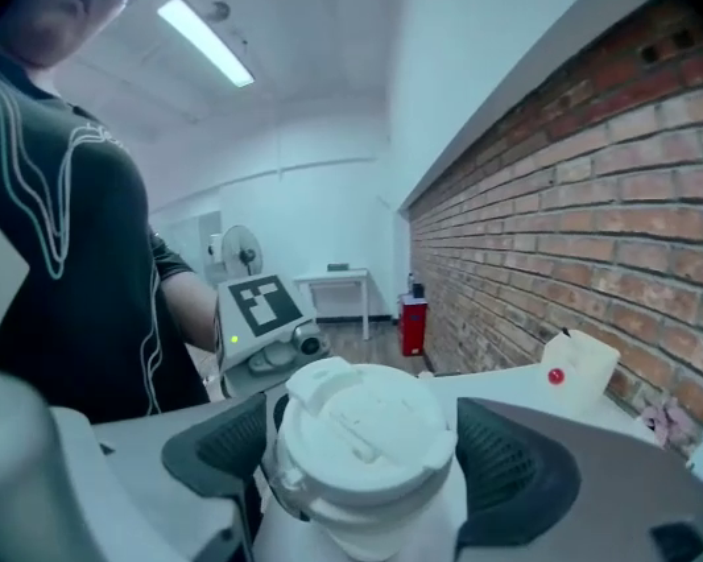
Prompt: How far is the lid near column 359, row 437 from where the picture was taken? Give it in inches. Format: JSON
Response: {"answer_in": 3.0}

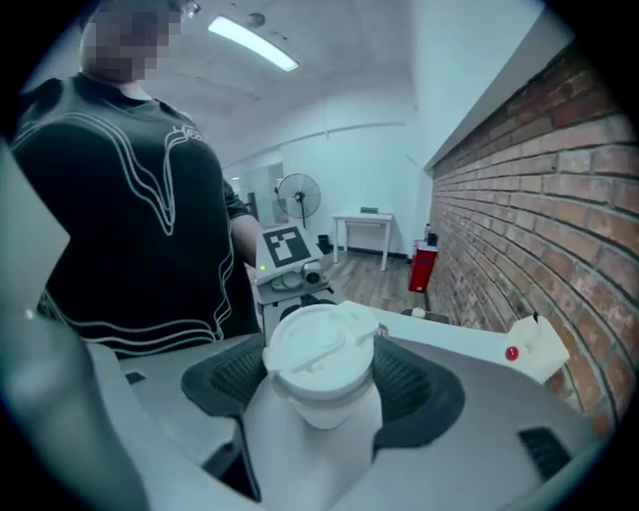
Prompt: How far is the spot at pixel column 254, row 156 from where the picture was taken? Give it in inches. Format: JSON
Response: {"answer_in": 113.6}

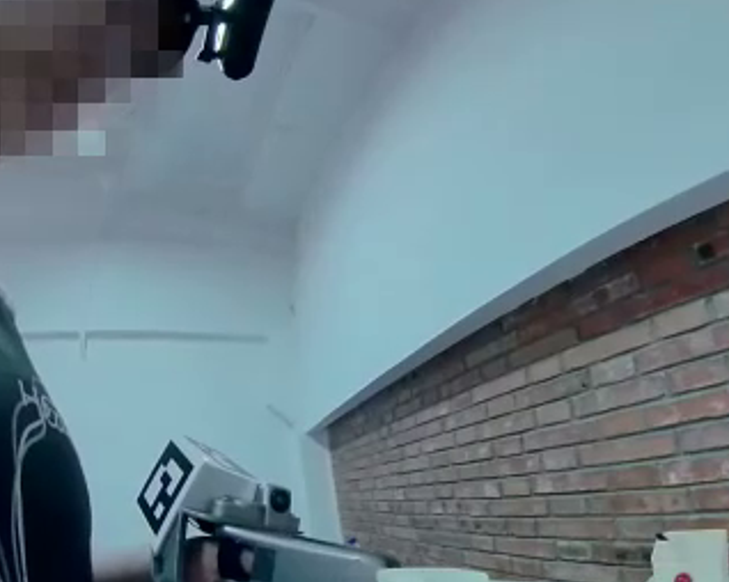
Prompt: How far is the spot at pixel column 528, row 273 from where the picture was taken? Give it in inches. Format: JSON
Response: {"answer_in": 27.7}

